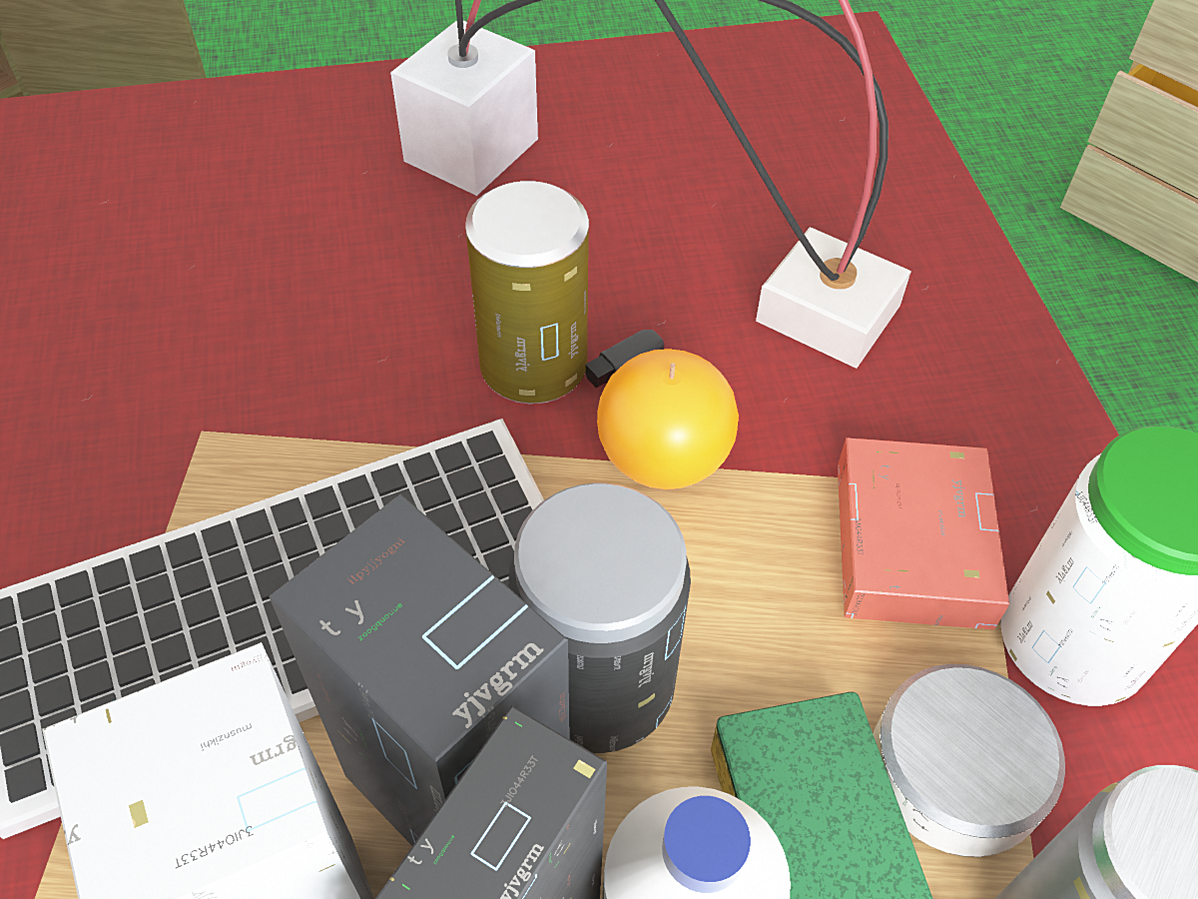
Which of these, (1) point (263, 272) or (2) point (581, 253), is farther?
(1) point (263, 272)

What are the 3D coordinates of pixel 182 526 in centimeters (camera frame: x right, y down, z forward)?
(-23.1, 4.3, 65.0)

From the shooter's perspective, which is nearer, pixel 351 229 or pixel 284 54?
pixel 351 229

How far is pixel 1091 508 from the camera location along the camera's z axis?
1.687 ft

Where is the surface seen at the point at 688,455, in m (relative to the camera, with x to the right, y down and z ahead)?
(0.047, 0.003, 0.622)

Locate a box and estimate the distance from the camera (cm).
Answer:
(416,659), 41.0 cm

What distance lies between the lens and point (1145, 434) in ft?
1.705

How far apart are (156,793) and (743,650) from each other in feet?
1.073

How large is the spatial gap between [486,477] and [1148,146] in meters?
1.707

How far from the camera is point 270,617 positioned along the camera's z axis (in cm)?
59.8

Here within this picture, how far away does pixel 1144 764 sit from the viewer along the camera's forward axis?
1.890 feet

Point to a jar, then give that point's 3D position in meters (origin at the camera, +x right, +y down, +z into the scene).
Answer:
[608,604], at (0.004, 0.064, 0.479)

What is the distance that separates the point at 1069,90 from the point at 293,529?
2.217m

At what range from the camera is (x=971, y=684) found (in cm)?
56.2

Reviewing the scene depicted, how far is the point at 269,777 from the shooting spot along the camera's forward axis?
0.363 m

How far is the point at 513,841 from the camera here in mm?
365

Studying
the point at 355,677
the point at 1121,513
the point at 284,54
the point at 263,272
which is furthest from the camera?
the point at 284,54

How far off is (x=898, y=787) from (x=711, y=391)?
221mm

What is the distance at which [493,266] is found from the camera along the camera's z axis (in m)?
0.616
